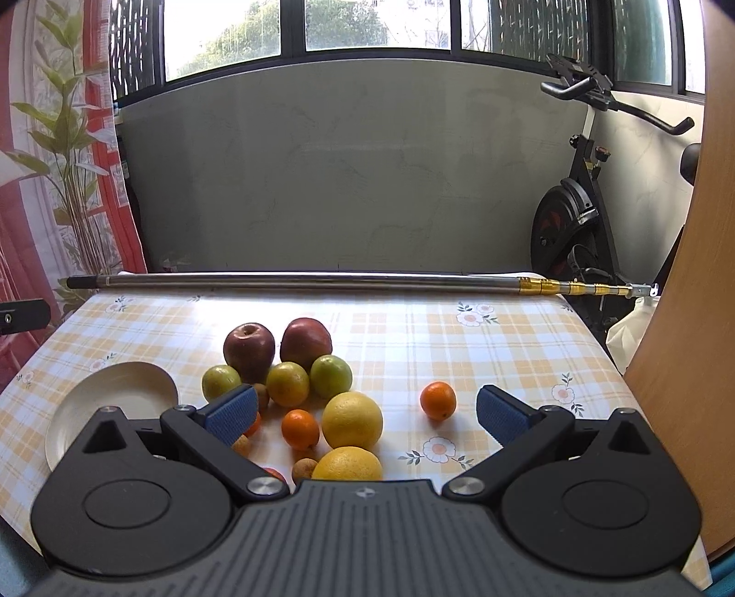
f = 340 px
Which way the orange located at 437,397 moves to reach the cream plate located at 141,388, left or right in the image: left.
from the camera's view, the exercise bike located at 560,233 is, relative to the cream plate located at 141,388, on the right.
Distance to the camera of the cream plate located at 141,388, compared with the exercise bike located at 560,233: closer.
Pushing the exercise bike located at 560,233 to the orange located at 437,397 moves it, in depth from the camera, closer
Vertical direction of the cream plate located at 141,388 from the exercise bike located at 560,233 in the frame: down
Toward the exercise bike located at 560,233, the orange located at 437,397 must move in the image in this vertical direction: up.
